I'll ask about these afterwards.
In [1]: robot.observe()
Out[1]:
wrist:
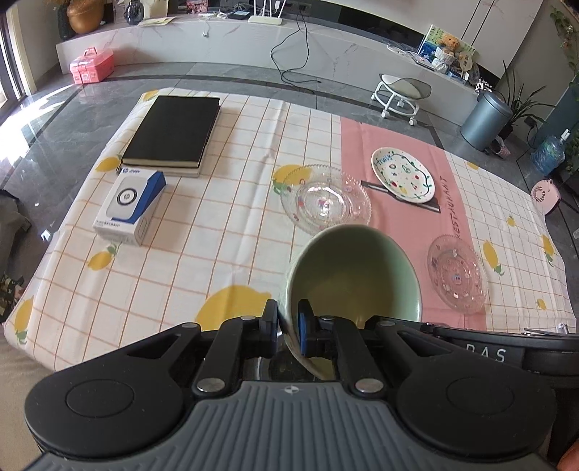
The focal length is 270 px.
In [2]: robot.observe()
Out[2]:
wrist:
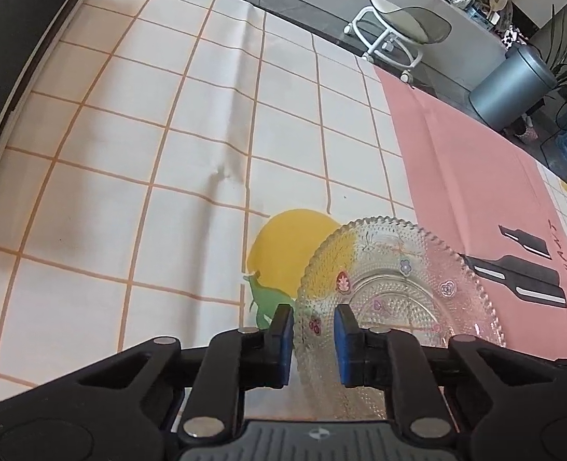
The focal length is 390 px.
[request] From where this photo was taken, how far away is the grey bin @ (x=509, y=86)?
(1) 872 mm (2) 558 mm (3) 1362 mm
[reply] 3
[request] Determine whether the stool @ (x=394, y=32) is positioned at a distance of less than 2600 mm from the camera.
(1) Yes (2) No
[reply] 1
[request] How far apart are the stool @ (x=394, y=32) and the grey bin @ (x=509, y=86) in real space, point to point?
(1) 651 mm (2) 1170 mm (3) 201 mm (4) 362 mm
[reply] 1
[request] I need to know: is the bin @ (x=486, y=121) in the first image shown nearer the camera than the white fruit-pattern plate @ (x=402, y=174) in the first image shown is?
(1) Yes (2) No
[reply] 2
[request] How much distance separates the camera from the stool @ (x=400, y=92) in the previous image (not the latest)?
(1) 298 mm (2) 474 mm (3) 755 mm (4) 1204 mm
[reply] 4
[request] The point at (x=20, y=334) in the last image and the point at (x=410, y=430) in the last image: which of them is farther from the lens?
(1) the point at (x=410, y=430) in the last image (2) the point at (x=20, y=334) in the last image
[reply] 2
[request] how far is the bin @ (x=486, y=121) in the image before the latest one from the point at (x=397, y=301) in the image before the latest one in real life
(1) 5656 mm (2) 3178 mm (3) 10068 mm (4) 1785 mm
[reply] 4
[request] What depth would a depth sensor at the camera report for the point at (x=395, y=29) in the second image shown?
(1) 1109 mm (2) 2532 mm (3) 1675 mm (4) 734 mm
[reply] 1
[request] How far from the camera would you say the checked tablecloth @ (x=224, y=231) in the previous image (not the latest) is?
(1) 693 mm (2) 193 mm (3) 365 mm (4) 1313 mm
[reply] 3
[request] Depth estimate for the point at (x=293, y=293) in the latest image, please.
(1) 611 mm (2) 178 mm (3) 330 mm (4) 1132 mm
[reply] 2
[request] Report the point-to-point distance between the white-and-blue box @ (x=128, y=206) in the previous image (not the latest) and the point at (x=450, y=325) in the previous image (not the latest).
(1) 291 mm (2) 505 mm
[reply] 2
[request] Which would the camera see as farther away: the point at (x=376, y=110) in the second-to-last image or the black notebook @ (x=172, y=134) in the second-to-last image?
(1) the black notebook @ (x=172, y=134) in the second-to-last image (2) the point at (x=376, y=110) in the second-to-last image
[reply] 2
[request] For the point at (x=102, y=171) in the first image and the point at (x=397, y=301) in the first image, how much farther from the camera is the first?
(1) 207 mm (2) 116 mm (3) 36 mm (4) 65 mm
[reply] 1
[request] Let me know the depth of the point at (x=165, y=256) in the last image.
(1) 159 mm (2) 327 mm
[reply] 1
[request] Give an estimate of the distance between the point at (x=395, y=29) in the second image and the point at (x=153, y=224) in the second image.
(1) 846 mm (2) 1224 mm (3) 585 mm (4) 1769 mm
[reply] 2
